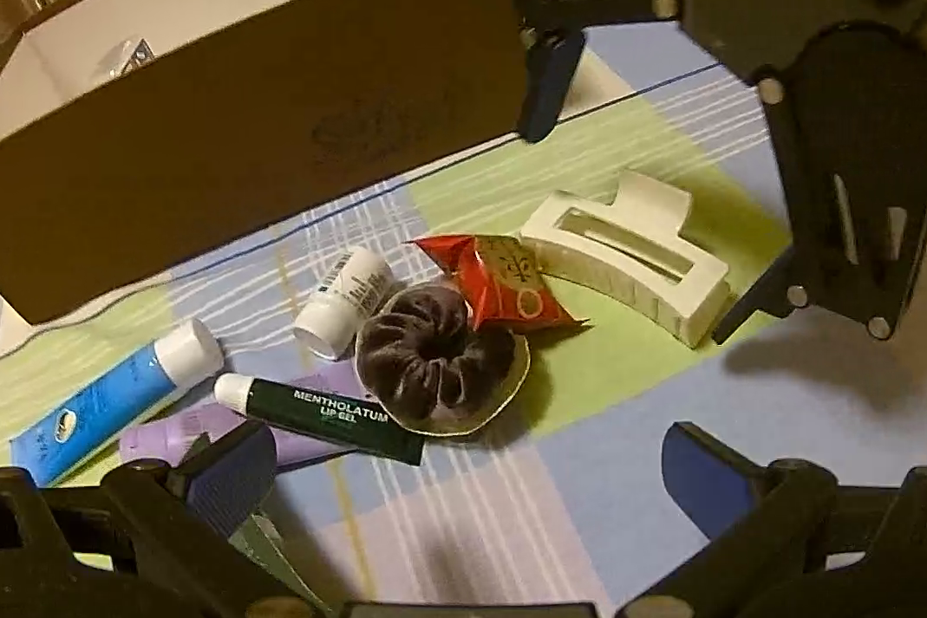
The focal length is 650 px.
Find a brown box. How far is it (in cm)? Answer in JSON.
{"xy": [332, 36], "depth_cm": 28.1}
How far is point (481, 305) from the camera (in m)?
0.24
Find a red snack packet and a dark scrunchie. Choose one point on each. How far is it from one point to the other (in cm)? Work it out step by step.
Red snack packet: at (495, 271), depth ≈ 24.9 cm
Dark scrunchie: at (423, 361), depth ≈ 22.6 cm
Offset across the image ≈ 4.1 cm
Depth offset = 24.9 - 22.6 = 2.3 cm
Total distance = sqrt(offset across the image^2 + depth offset^2) = sqrt(4.1^2 + 2.3^2) = 4.7 cm
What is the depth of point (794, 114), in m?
0.14
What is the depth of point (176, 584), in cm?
6.7
